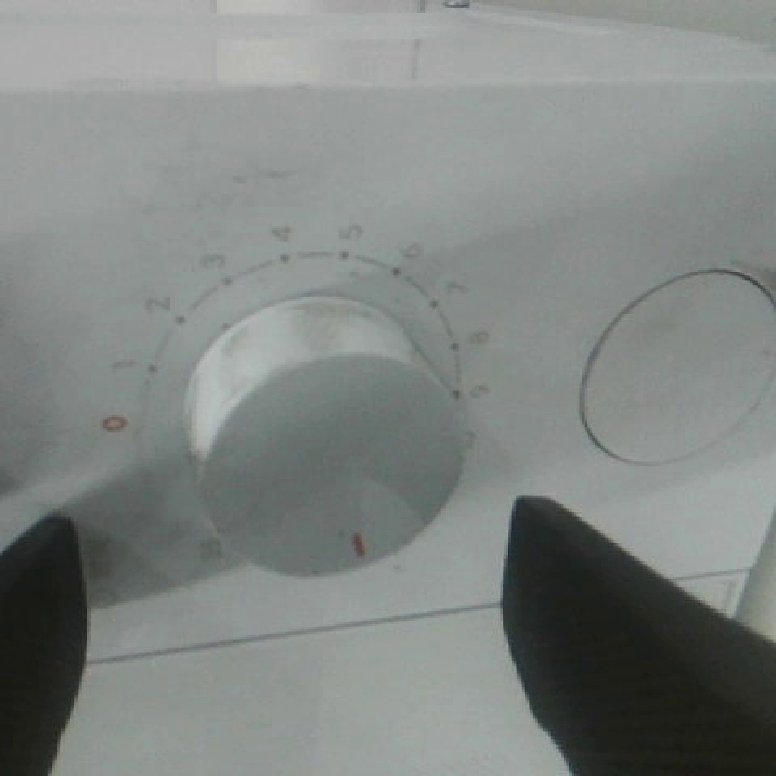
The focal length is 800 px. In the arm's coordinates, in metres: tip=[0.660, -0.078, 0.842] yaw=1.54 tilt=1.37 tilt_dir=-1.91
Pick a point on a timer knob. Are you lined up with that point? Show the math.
Timer knob: pixel (328, 438)
Where the gripper would land if lowered vertically: (305, 630)
Gap right in the image ~ 0.008 m
Gap up in the image ~ 0.028 m
Image right, in the arm's axes = (cos(yaw), sin(yaw)) = (cos(1.54), sin(1.54)) = (0.031, 1.000)
Image up, in the arm's axes = (-sin(yaw), cos(yaw)) = (-1.000, 0.031)
Move = gap right * image right + gap up * image up = 0.008 * (0.031, 1.000) + 0.028 * (-1.000, 0.031) = (-0.028, 0.009) m
Target = tip + move = (0.660, -0.078) + (-0.028, 0.009) = (0.632, -0.069) m
Length of the move = sqrt((-0.028)**2 + 0.009**2) = 0.029 m
Lined up (within 0.02 m)? 0.029 >= 0.02, so no
